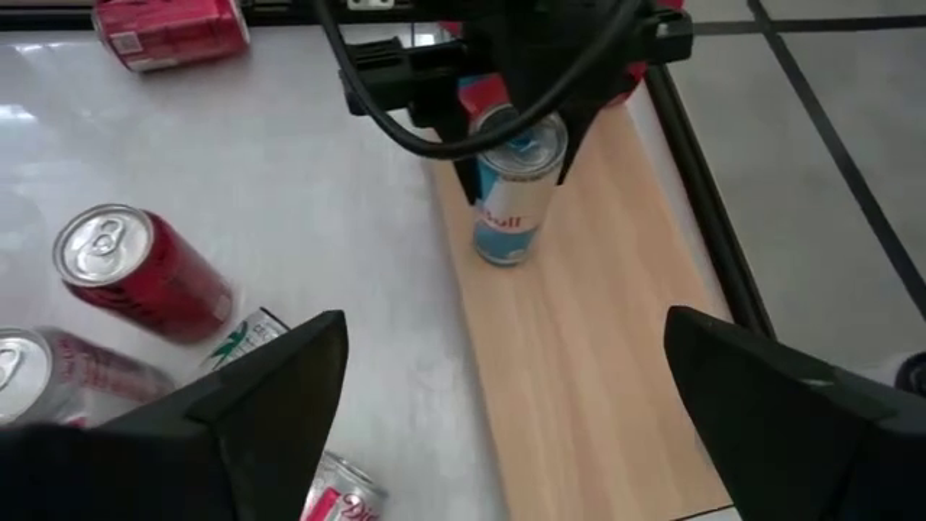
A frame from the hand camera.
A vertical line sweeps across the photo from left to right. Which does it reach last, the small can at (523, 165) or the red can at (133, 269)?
The small can.
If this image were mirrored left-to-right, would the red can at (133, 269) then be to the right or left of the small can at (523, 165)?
Right.
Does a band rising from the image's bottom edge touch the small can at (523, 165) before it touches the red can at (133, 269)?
No.
